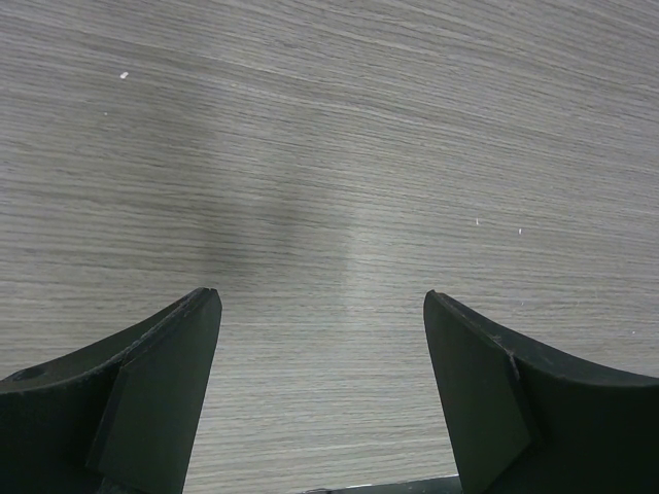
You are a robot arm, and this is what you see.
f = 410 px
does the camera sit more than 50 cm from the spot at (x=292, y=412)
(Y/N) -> N.
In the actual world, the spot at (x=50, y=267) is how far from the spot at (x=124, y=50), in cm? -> 10.1 cm.
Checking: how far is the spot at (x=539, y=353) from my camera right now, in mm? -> 85 mm.
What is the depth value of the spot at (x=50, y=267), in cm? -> 17.9 cm.
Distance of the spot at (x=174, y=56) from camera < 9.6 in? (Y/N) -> Y.
